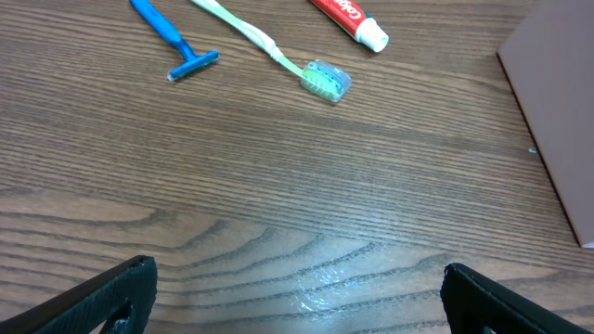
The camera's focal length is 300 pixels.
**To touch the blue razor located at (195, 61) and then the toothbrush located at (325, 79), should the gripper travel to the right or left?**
right

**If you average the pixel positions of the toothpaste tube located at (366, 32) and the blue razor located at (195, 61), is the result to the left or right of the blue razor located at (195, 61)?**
right

